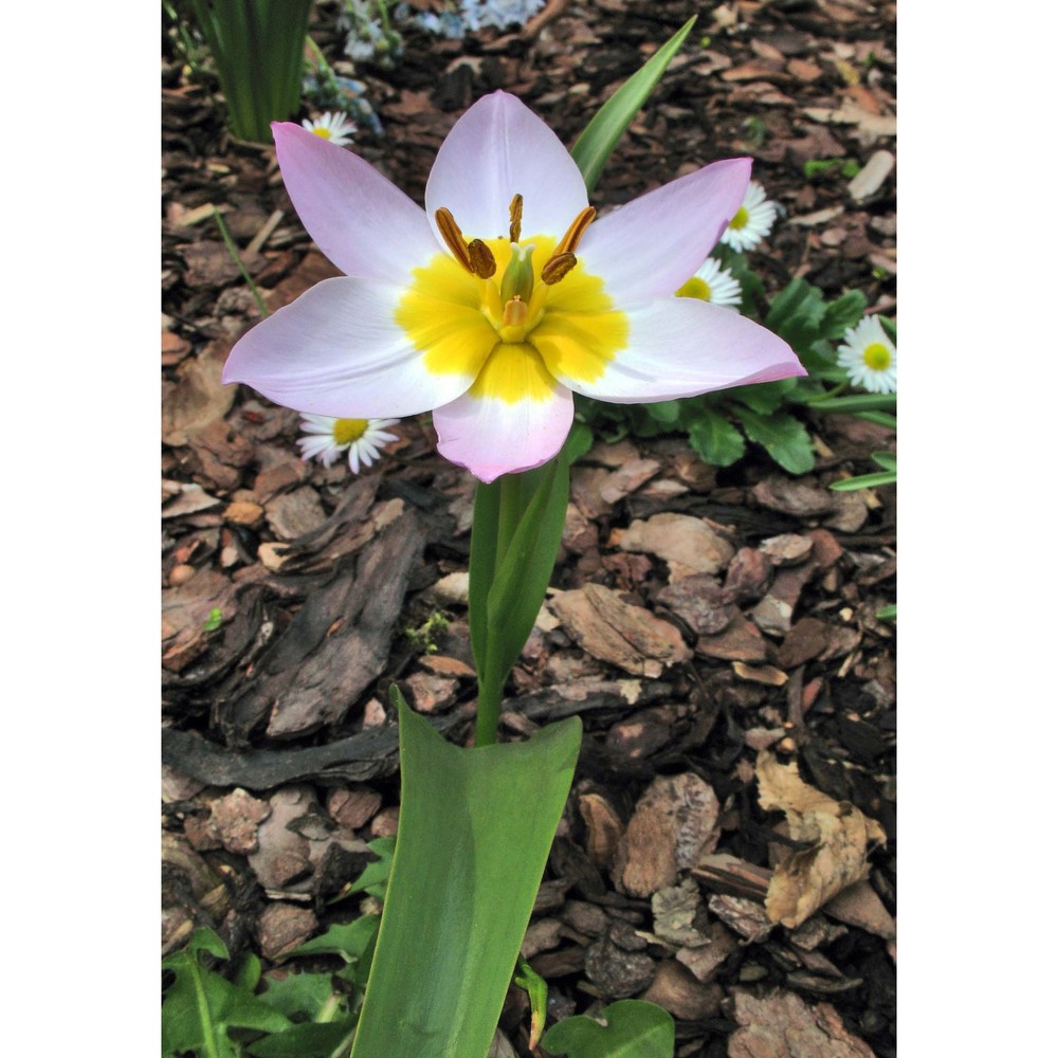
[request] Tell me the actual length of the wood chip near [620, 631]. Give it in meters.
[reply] Approximately 0.030 meters.
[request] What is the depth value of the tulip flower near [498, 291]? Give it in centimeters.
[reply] Approximately 23.7 centimeters.
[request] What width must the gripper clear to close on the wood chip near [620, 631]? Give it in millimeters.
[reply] 13 millimeters or so.
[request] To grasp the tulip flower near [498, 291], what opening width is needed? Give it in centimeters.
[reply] I'd put it at 8.1 centimeters.
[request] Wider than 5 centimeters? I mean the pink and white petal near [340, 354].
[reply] no
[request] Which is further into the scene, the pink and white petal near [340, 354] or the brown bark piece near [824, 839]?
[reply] The farther one is the brown bark piece.
